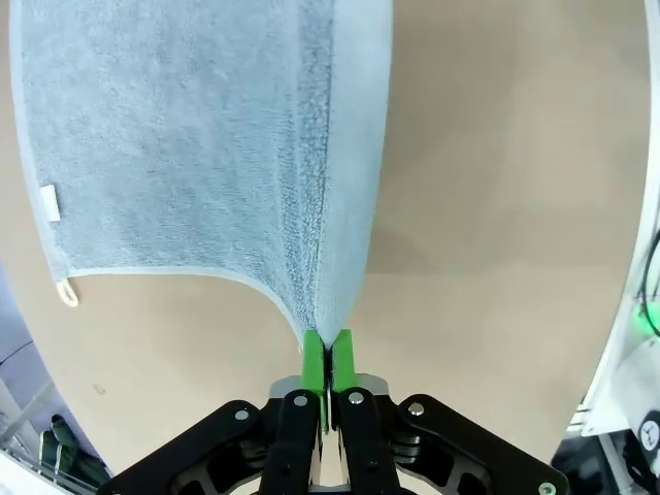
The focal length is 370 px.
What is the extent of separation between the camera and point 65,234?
272 mm

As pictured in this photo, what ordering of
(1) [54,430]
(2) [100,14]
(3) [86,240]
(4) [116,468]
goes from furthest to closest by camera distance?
(1) [54,430]
(4) [116,468]
(3) [86,240]
(2) [100,14]

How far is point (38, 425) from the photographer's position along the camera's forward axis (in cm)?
226.1

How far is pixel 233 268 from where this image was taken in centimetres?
25.6

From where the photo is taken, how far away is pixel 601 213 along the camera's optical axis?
0.20 meters

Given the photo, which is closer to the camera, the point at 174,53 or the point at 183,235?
the point at 174,53

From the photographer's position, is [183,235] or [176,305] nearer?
[183,235]

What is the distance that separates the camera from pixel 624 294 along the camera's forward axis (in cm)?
35.2

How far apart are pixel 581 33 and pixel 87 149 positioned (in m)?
0.34

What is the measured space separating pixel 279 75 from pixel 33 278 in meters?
0.33

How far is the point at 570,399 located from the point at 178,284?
0.34 metres

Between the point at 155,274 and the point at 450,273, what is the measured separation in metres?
0.22

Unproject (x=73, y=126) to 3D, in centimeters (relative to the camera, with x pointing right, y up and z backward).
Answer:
(-19.6, 9.9, -22.9)

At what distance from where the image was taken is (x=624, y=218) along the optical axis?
19.3 cm

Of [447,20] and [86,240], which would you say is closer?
[447,20]

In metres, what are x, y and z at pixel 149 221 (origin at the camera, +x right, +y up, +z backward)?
(-0.131, 0.025, -0.252)

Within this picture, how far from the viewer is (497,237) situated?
216 millimetres

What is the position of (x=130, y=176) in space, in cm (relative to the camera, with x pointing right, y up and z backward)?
(-14.2, 5.6, -24.0)

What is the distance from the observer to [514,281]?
0.739ft

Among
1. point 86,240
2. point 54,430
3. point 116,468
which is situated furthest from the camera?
point 54,430

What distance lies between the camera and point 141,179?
0.783 feet

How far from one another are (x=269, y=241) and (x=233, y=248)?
0.089ft

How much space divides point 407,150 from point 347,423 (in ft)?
0.52
